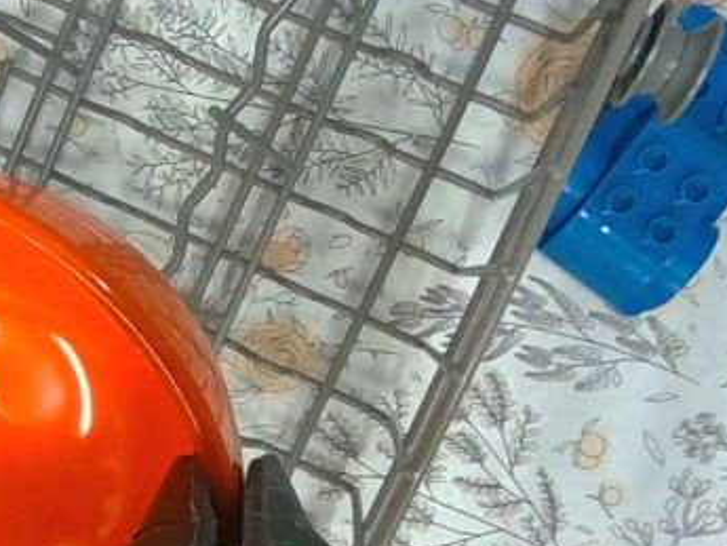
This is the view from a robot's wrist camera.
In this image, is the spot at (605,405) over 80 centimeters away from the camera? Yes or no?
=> No
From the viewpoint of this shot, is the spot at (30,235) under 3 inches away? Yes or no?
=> No
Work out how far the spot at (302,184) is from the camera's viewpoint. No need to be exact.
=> 34 centimeters
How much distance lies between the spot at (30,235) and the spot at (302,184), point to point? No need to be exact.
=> 22 centimeters
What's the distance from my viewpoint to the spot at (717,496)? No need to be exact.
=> 34 centimeters
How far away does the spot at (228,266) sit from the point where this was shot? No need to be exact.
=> 34 centimeters
